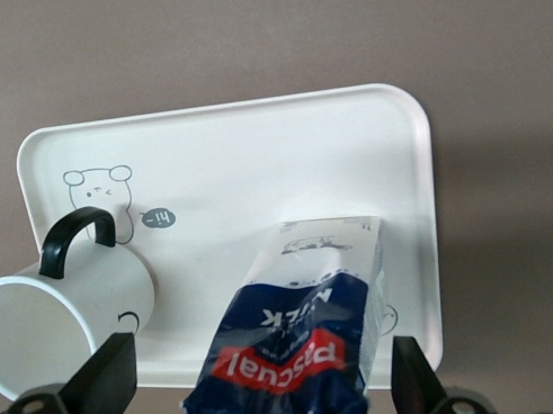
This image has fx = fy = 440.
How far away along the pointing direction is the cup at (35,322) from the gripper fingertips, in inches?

6.2 in.

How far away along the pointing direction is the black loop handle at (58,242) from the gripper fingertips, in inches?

4.3 in.

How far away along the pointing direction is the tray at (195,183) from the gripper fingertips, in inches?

6.5 in.

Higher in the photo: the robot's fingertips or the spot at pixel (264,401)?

The robot's fingertips.

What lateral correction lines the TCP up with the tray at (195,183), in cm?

Left: 6.2 cm.

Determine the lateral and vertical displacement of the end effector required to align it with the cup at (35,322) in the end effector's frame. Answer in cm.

Left: 18.4 cm and down: 5.9 cm.

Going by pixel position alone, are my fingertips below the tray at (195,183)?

Yes.

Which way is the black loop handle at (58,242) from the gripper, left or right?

Left.

